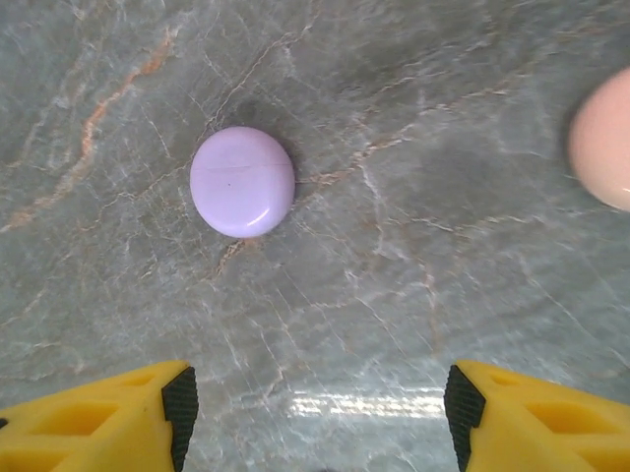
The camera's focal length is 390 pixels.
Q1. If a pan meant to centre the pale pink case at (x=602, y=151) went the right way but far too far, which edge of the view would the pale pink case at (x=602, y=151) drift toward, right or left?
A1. left

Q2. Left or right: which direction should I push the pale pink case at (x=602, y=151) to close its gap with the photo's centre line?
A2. left

